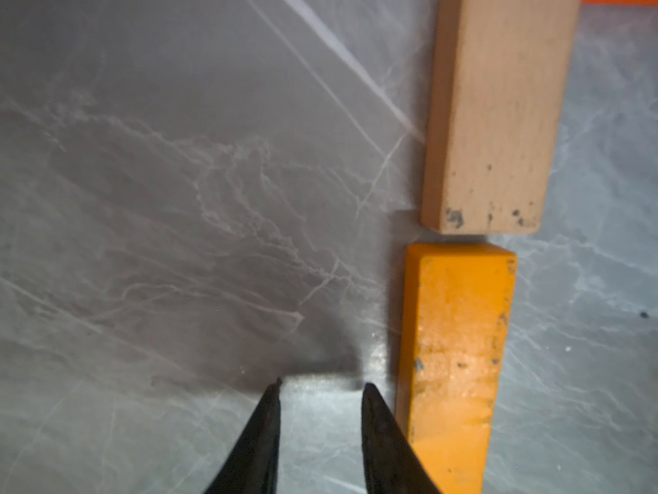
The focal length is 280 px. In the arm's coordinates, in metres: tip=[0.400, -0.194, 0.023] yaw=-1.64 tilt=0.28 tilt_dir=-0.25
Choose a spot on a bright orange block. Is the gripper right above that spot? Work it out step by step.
Bright orange block: pixel (459, 278)
Where the gripper would land: (322, 387)
Gap right in the picture ≈ 0.038 m
Gap up in the picture ≈ 0.043 m
Picture right, in the arm's axes = (cos(yaw), sin(yaw)) = (cos(-1.64), sin(-1.64)) = (-0.069, -0.998)
Picture up, in the arm's axes = (-sin(yaw), cos(yaw)) = (0.998, -0.069)
Move = gap right · picture right + gap up · picture up = 0.038 · (-0.069, -0.998) + 0.043 · (0.998, -0.069) = (0.040, -0.041) m
Target = tip + move = (0.400, -0.194) + (0.040, -0.041) = (0.440, -0.235) m
Length of the move = √(0.040² + (-0.041)²) = 0.057 m
Lined up (within 0.02 m)? 0.057 ≥ 0.02, so no
